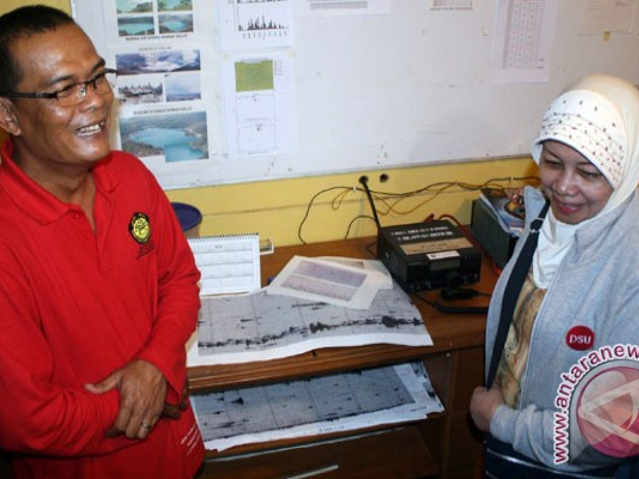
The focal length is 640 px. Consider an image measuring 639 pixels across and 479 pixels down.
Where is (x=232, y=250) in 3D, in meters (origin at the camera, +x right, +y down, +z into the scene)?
(-0.25, 0.03, 1.84)

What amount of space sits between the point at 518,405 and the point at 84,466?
910mm

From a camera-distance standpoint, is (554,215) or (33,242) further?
(554,215)

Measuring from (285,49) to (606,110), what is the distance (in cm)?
102

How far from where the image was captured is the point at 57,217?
3.72 feet

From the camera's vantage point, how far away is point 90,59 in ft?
3.71

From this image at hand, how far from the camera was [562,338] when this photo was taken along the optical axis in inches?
48.8

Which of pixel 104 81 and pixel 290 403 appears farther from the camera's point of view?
pixel 290 403

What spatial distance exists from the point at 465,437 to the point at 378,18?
126cm

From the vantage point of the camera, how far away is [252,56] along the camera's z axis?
1.87m

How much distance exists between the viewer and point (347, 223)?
85.6 inches

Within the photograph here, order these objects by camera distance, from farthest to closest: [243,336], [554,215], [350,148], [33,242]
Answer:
1. [350,148]
2. [243,336]
3. [554,215]
4. [33,242]

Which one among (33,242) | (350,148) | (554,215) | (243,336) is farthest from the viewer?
(350,148)

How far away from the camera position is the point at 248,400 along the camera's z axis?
187 centimetres

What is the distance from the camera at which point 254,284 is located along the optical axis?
1848 millimetres

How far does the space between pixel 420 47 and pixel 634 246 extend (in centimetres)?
108

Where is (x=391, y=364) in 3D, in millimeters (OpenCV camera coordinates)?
(221, 386, 1965)

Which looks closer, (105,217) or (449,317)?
(105,217)

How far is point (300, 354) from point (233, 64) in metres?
0.87

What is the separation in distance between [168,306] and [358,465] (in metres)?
0.89

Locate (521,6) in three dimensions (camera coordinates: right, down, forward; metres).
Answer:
(0.64, -0.73, 2.00)

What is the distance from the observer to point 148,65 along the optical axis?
1807 mm

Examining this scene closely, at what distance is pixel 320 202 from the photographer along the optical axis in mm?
2120
